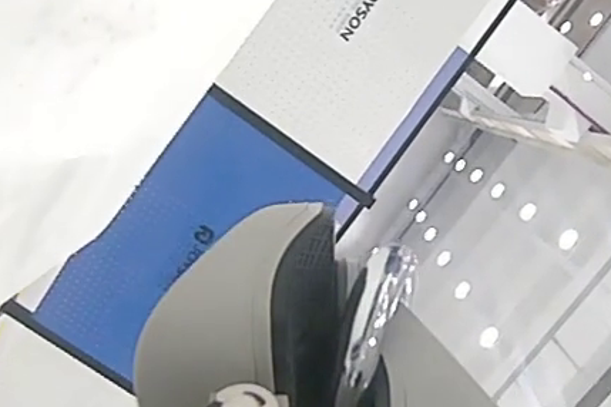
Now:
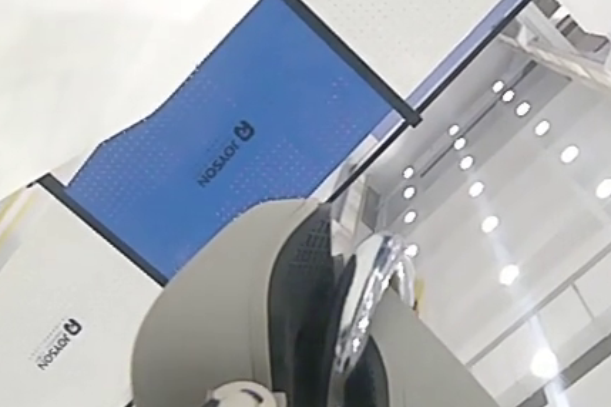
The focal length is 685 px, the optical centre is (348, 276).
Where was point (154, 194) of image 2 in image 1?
[123, 308]
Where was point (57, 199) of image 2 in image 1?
[25, 326]
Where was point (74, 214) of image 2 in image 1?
[44, 339]
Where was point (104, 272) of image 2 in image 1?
[82, 393]
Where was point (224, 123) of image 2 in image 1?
[183, 229]
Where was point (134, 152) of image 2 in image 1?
[98, 270]
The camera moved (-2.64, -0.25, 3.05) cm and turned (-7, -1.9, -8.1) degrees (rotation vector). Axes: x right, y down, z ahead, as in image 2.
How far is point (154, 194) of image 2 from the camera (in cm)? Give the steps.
In image 1: (123, 308)
Lens distortion: small
Corrected for the turn = (123, 308) rotated by (7, 1.9, 8.1) degrees = (151, 194)
Shift in x = 151 − 154 = -3 px, too small to triangulate
Depth ≈ 352.7 cm
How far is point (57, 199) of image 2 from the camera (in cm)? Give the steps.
In image 1: (25, 326)
Lens distortion: small
Corrected for the turn = (25, 326) rotated by (7, 1.9, 8.1) degrees = (54, 198)
Shift in x = 54 − 57 = -3 px, too small to triangulate
Depth ≈ 365.4 cm
